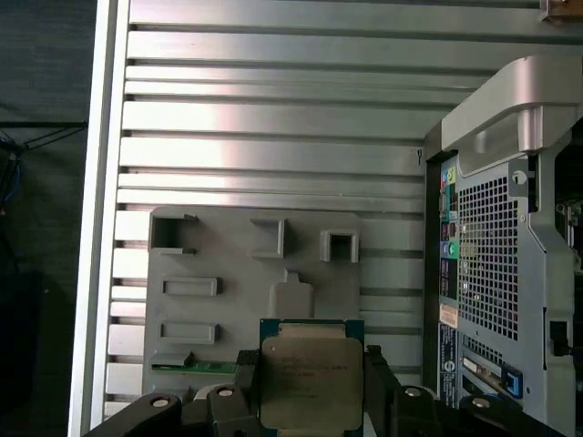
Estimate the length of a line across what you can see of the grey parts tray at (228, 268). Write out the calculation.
Actual size ≈ 21.2 cm
Opposite edges: (147, 298), (358, 306)
Size in pixels = √((358 − 147)² + (306 − 298)²) = 211 px
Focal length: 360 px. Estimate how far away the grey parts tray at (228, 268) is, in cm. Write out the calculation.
Depth = focal length × actual size ÷ size in pixels = 360 × 21.2 ÷ 211 = 36.2 cm
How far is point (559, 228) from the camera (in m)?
0.346
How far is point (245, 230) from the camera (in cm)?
36.7
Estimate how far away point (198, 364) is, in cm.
34.9
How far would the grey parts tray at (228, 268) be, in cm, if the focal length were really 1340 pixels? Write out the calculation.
Depth = focal length × actual size ÷ size in pixels = 1340 × 21.2 ÷ 211 = 134.6 cm
